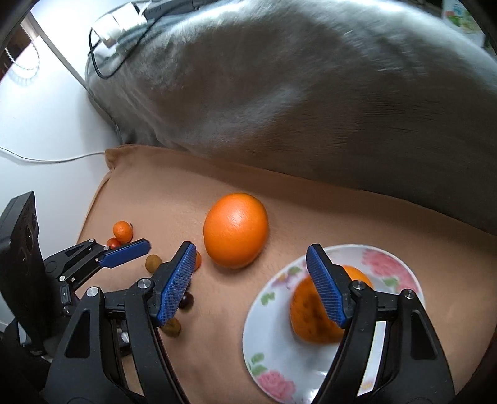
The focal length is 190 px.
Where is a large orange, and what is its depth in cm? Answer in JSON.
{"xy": [235, 225], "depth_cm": 16.7}
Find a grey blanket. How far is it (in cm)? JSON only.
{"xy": [365, 94], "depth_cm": 8.3}
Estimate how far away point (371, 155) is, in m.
0.125
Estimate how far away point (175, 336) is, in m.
0.186
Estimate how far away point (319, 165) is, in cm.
16.1
